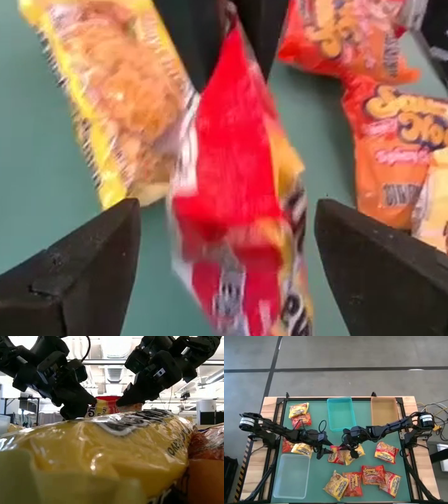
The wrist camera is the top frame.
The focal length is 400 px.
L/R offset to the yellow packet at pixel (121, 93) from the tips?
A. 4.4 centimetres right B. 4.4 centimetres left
B.
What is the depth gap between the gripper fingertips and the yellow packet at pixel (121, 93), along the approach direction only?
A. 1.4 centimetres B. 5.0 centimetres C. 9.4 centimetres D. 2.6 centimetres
C.
